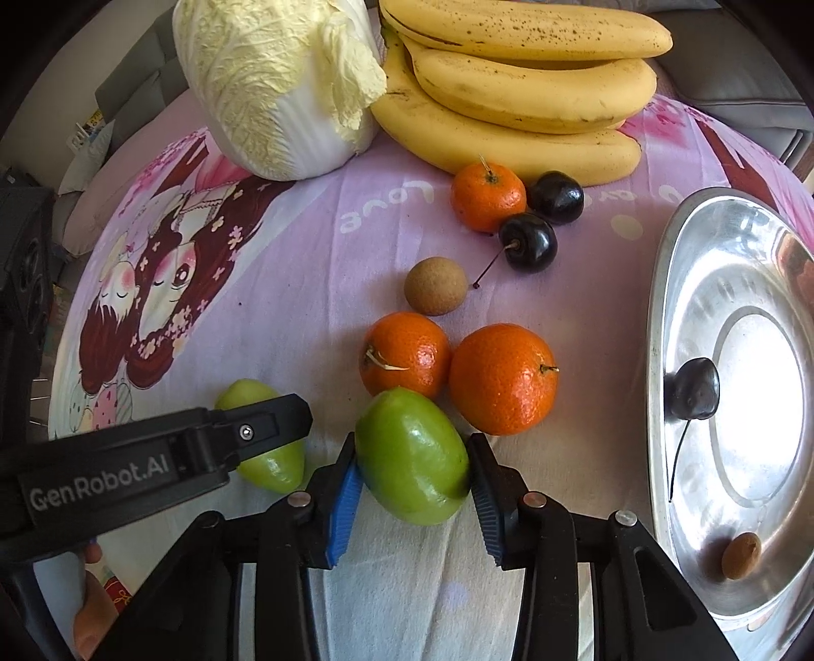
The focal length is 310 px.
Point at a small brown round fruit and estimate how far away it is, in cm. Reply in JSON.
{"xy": [436, 285], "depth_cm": 12.2}
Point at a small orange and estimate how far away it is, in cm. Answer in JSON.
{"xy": [504, 372], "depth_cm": 9.6}
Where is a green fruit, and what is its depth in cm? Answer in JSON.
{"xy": [411, 453], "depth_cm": 8.9}
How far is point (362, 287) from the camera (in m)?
0.15
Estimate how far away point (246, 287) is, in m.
0.17
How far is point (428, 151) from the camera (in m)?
0.14
